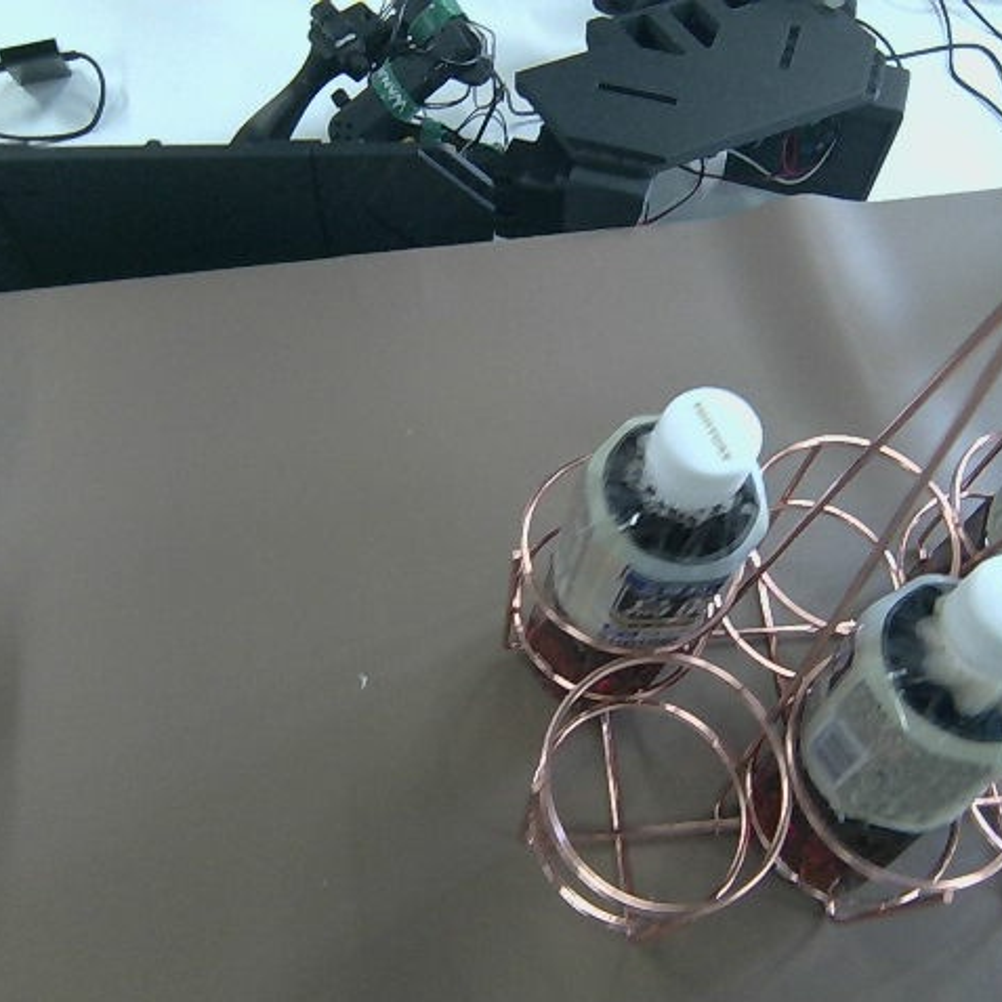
Q: How wide is the cap @ 704,442 where the fingers would close on it? Report lengths in centimeters.
A: 3.0 centimeters.
Q: Between the cap @ 704,442 and the bottle @ 942,692, how far is it? Report lengths in centimeters.
A: 10.0 centimeters.
